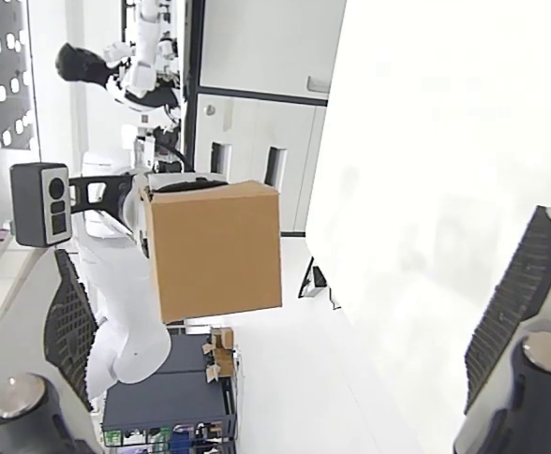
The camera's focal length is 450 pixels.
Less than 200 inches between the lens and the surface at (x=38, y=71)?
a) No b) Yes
a) No
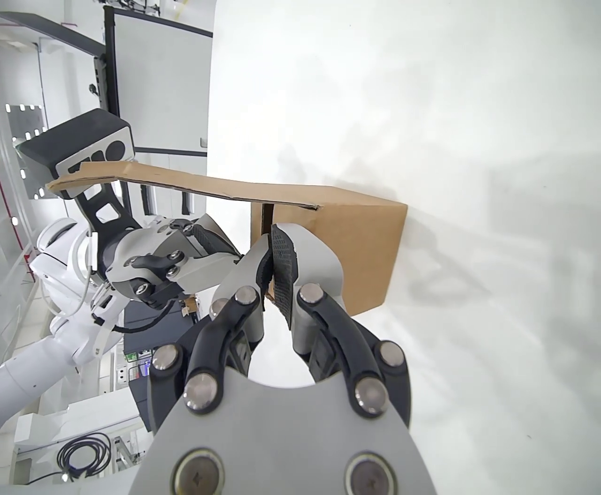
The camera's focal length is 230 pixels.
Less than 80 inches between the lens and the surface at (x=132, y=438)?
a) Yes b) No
b) No
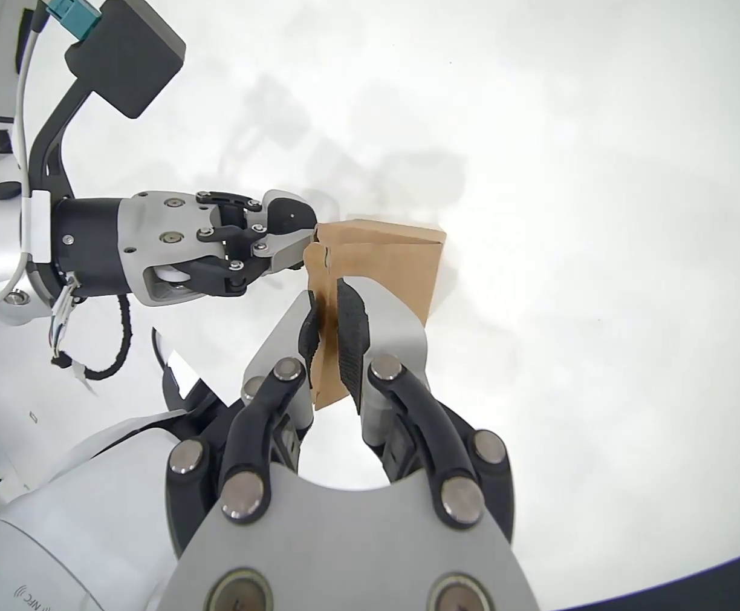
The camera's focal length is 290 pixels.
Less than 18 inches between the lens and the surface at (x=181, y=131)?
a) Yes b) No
a) Yes
